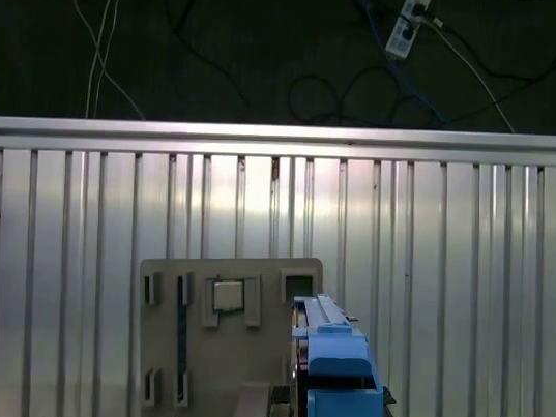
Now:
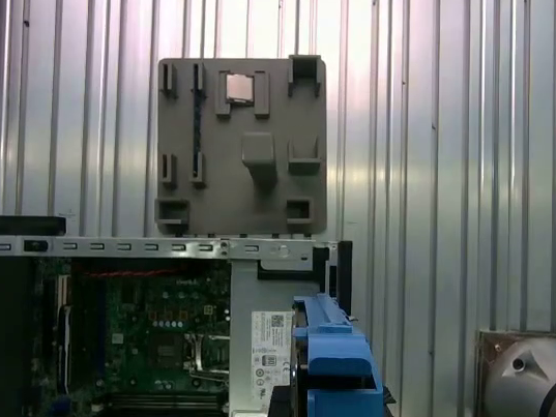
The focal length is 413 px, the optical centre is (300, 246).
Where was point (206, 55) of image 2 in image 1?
[192, 256]
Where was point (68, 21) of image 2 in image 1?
[40, 219]
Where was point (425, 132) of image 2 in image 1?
[431, 333]
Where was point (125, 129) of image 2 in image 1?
[104, 338]
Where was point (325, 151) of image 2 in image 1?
hidden
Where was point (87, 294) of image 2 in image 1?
out of view
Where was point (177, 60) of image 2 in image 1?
[159, 264]
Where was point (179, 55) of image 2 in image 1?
[162, 256]
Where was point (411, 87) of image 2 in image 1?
[415, 279]
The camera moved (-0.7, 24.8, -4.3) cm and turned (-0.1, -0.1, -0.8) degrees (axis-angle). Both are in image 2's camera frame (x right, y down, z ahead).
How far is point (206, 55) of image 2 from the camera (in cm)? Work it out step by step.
Match in image 1: (192, 256)
Lens distortion: small
Without the rotation = (192, 256) rotated by (0.1, 0.1, 0.8) degrees = (193, 254)
Parallax in y = 254 - 55 = 199 px
Pixels from centre = 254 - 246 = 8 px
Depth = (focal length * move down - pixels from centre * move ahead) / parallax = (413 * 24.8 - 8 * (-4.3)) / 199 = (10242.4 - (-34.4)) / 199 = 10276.8 / 199 = 51.6 cm
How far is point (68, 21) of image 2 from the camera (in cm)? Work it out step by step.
Match in image 1: (40, 219)
Lens distortion: small
Without the rotation = (40, 219) rotated by (0.1, 0.1, 0.8) degrees = (41, 215)
Parallax in y = 215 - 21 = 194 px
Pixels from centre = 215 - 246 = -31 px
Depth = (focal length * move down - pixels from centre * move ahead) / parallax = (413 * 24.8 - (-31) * (-4.3)) / 194 = (10242.4 - 133.3) / 194 = 10109.1 / 194 = 52.1 cm
